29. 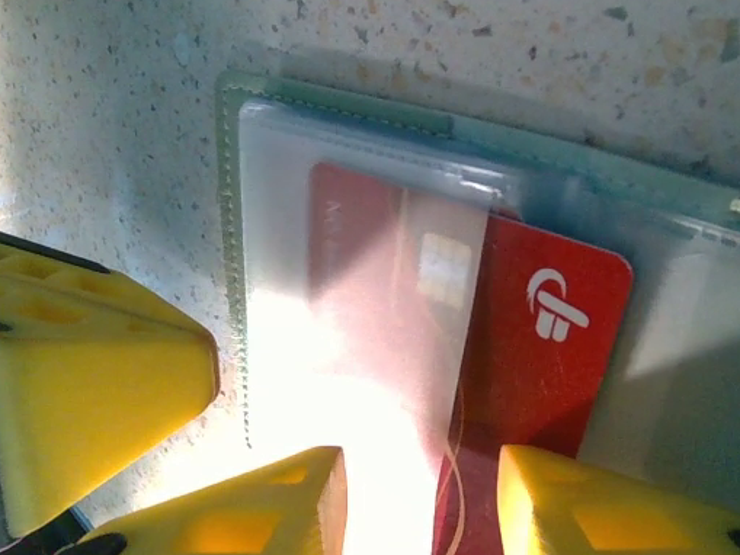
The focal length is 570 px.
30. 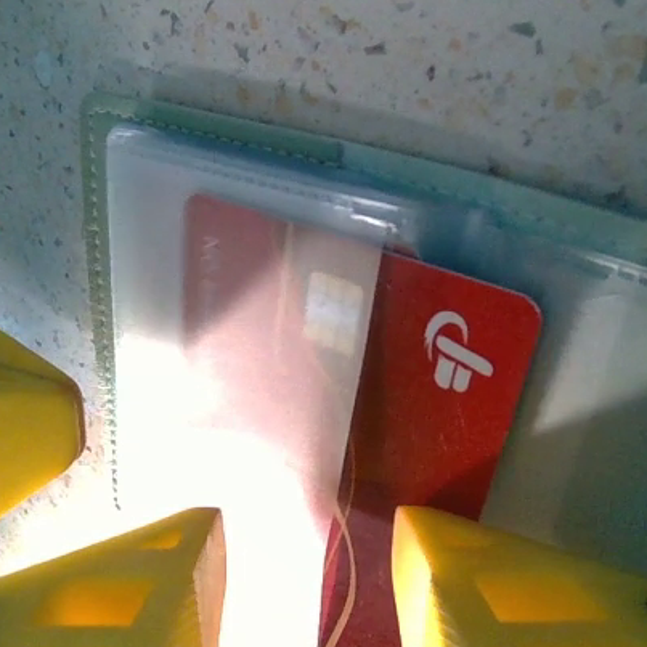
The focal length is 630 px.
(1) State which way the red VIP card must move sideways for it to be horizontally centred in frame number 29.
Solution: Left
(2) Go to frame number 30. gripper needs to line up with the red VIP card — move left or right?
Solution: Right
